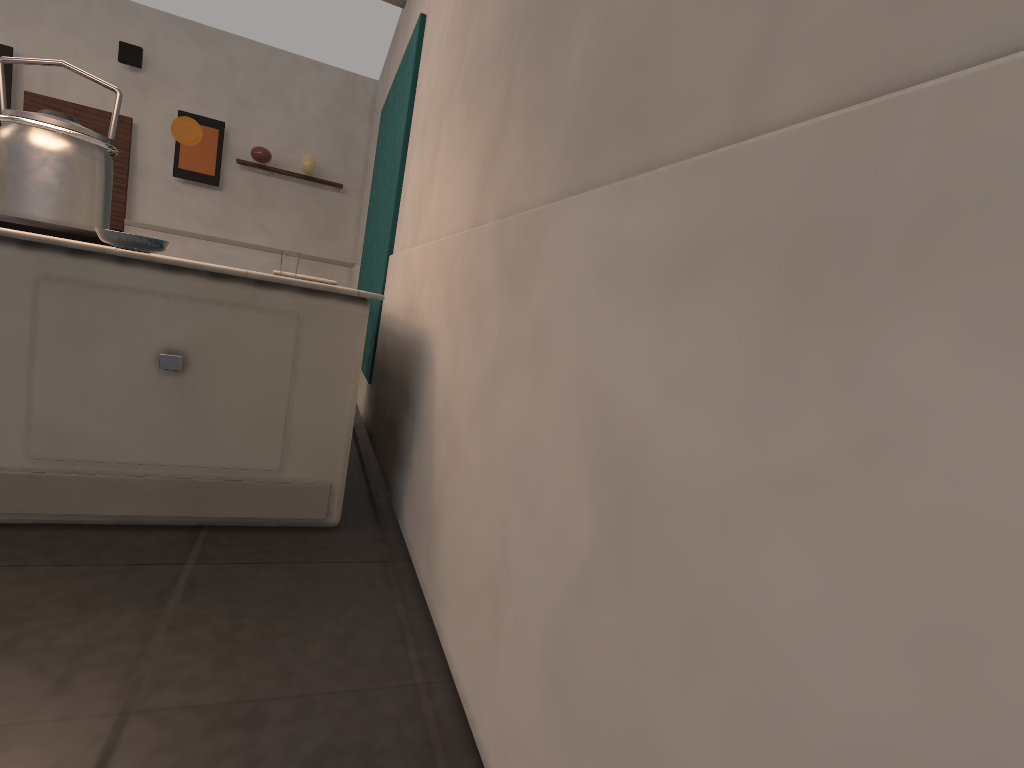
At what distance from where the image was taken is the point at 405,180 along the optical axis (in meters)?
3.221

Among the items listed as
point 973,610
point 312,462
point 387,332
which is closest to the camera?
point 973,610

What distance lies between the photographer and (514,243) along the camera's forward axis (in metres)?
1.248

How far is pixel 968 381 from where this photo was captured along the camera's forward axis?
36.7 centimetres

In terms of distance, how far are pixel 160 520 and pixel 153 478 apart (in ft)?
0.502

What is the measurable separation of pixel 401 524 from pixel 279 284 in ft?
3.291

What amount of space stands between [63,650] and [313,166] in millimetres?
5909

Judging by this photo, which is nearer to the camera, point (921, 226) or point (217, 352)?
point (921, 226)

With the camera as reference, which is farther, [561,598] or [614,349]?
[561,598]

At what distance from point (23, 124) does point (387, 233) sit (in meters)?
1.769

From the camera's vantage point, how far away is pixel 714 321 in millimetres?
603

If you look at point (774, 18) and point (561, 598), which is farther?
point (561, 598)

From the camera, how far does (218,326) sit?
5.662 feet

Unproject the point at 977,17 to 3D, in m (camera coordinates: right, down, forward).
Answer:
(0.360, -0.283, 0.406)

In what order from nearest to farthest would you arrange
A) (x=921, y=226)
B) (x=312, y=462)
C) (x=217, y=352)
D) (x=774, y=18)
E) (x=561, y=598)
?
(x=921, y=226) < (x=774, y=18) < (x=561, y=598) < (x=217, y=352) < (x=312, y=462)

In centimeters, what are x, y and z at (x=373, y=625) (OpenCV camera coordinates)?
(-38.5, 67.1, 146.1)

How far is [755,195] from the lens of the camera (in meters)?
0.568

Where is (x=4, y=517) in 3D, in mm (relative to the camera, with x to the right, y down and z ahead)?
(-1567, 412, 1623)

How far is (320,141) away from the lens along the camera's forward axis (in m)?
6.247

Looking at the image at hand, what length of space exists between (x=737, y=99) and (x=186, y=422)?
1.811 meters

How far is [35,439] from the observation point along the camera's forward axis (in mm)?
1610

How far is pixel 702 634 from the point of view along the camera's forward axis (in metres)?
0.566

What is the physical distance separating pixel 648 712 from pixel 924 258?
56.2 centimetres
